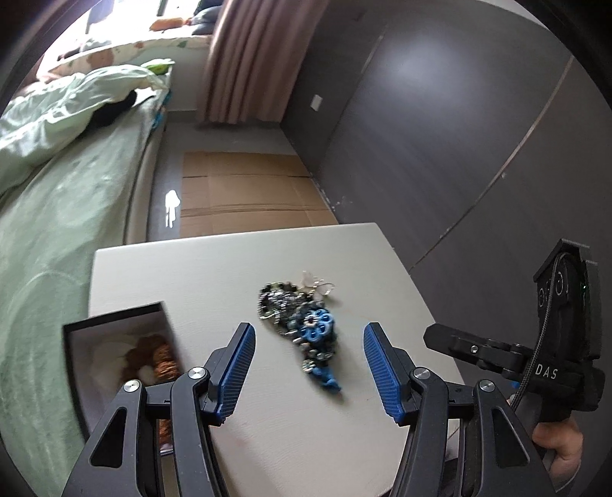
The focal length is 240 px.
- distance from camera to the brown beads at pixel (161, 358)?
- approx. 14.2 centimetres
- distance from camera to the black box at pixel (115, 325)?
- approx. 14.0 centimetres
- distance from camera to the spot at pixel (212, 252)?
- approx. 26.2 centimetres
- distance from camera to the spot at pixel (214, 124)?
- approx. 129.0 centimetres
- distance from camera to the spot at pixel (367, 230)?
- approx. 37.8 centimetres
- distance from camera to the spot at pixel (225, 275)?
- approx. 25.2 centimetres
